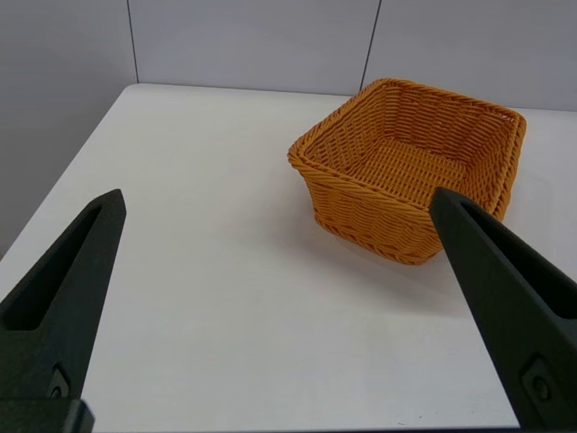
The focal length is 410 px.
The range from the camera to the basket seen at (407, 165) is five hundred forty-nine millimetres.
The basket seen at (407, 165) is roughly two hundred nine millimetres across.
